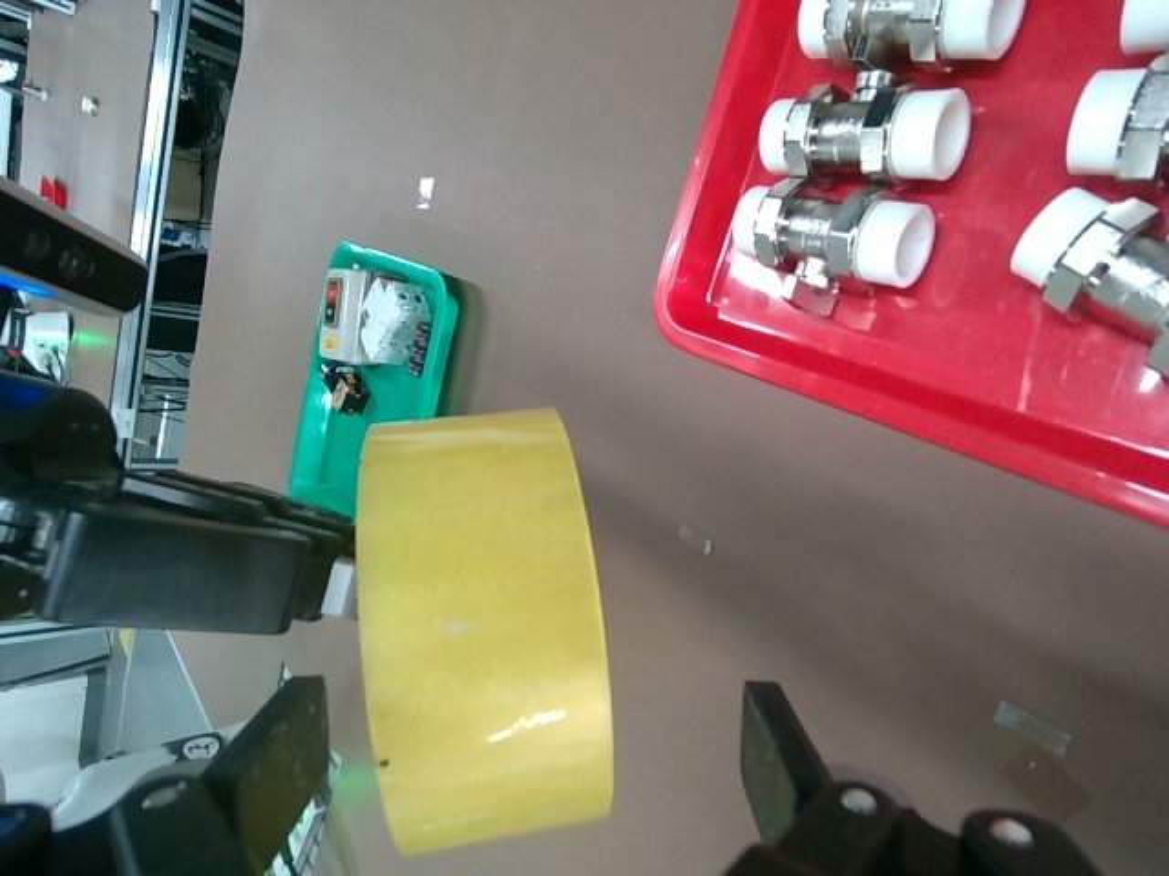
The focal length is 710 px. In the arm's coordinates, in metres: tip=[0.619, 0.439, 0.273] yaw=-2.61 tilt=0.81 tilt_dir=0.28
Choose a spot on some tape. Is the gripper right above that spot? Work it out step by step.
Tape: pixel (484, 623)
Spot straight below the gripper: (577, 688)
Error right in the picture ≈ -0.015 m
Error up in the picture ≈ 0.016 m
Picture right, in the arm's axes = (cos(yaw), sin(yaw)) = (cos(-2.61), sin(-2.61)) = (-0.862, -0.507)
Picture up, in the arm's axes = (-sin(yaw), cos(yaw)) = (0.507, -0.862)
Move = error right × picture right + error up × picture up = -0.015 × (-0.862, -0.507) + 0.016 × (0.507, -0.862) = (0.021, -0.006) m
Target = tip + move = (0.619, 0.439) + (0.021, -0.006) = (0.640, 0.433) m
Length of the move = √(0.021² + (-0.006)²) = 0.022 m
Lined up (within 0.02 m)? 0.022 ≥ 0.02, so no
